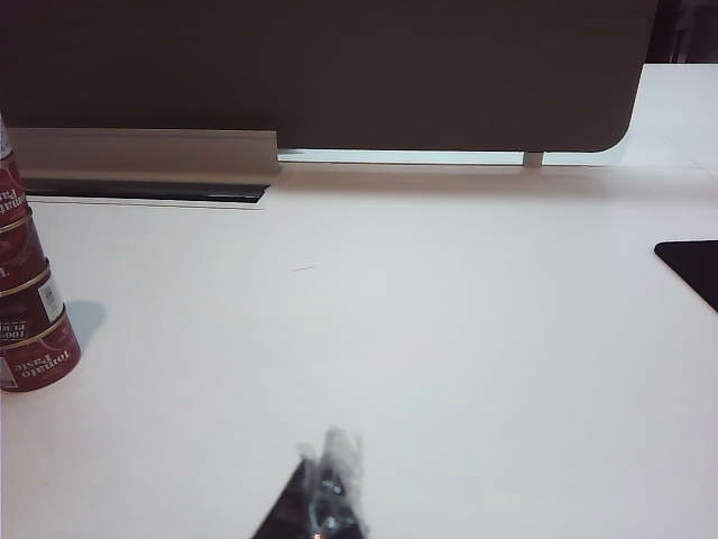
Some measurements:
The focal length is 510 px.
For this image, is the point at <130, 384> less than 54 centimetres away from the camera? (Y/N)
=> Y.
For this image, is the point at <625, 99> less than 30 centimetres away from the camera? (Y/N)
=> N.
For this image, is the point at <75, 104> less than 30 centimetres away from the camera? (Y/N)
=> N.
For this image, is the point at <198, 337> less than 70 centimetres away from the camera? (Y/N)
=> Y.
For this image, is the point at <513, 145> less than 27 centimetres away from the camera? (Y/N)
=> N.
